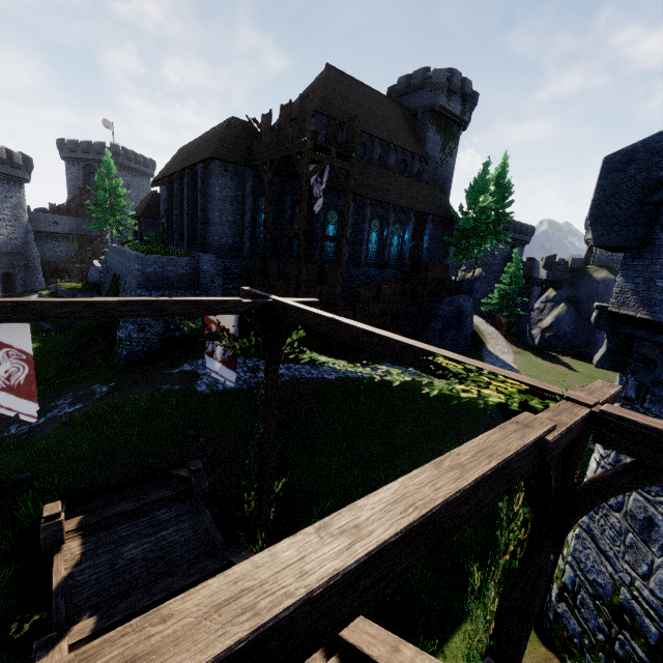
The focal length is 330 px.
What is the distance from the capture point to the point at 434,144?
36562 millimetres

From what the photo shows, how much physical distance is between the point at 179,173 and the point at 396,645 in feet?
95.1

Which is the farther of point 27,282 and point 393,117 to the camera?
point 27,282

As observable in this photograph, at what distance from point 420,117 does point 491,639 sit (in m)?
42.3

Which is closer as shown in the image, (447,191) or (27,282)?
(447,191)

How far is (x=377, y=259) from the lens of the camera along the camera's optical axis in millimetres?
31109

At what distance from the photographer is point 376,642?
374 cm

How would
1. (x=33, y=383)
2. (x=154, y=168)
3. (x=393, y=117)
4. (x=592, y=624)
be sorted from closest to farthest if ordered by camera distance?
(x=33, y=383), (x=592, y=624), (x=393, y=117), (x=154, y=168)

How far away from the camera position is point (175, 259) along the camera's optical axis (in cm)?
1956

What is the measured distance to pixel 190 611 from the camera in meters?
1.07

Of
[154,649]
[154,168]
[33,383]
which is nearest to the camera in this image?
[154,649]

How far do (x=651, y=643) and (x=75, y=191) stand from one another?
268 ft

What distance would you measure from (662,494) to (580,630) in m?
4.13

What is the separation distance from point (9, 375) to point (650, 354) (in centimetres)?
1145

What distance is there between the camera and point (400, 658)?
346 centimetres

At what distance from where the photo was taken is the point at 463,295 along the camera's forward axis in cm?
3341

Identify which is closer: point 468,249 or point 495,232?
point 468,249

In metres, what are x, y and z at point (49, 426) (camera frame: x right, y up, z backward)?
(-10.82, -3.63, -12.70)

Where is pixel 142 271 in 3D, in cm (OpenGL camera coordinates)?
(-1064, 335, -1866)

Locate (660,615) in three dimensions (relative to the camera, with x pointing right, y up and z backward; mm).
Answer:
(5717, -4942, -5762)

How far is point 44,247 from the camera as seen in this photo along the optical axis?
48.9 m

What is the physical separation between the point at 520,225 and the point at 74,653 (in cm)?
7100

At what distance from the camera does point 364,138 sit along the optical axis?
30.5m
